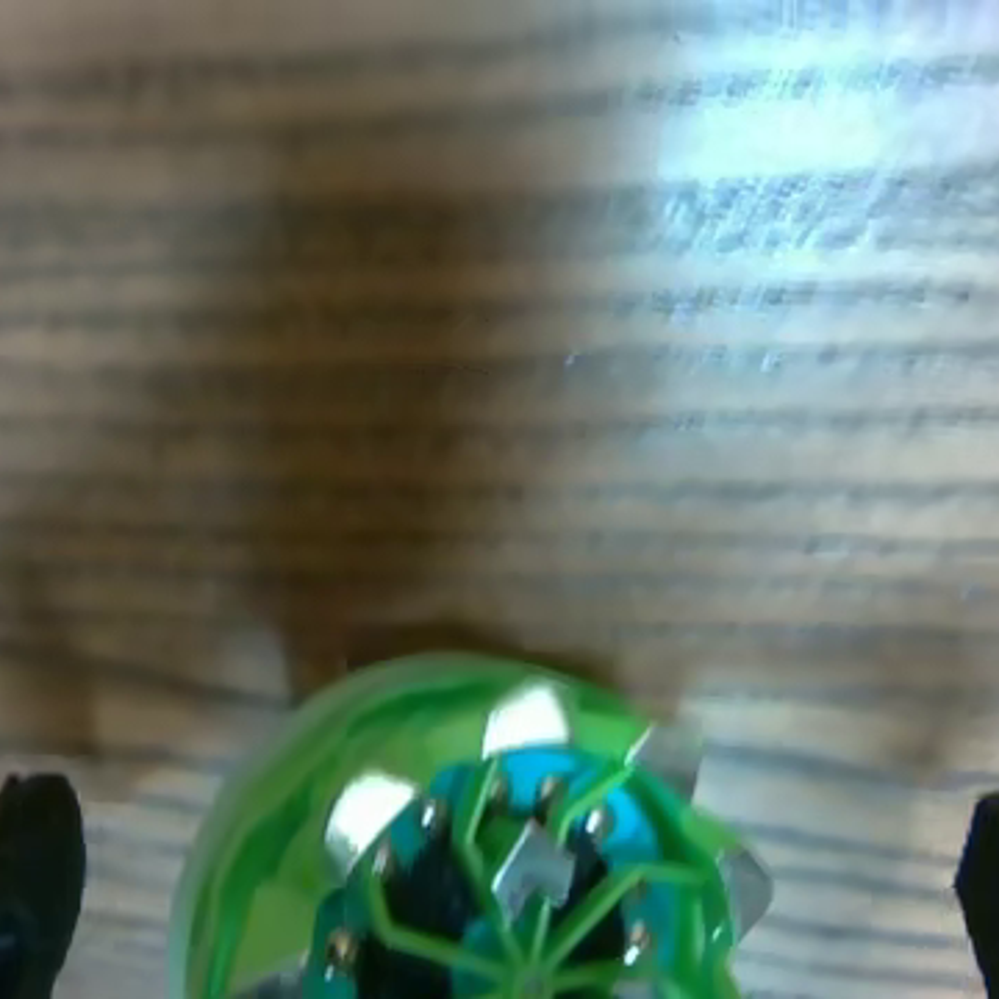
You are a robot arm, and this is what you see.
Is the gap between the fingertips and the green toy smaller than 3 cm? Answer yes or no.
yes
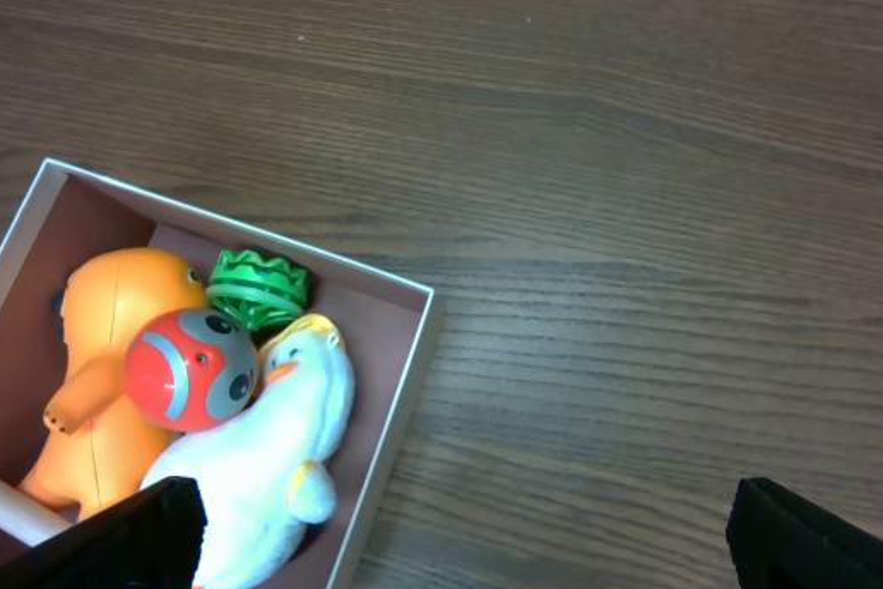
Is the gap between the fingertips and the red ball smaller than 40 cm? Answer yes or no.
yes
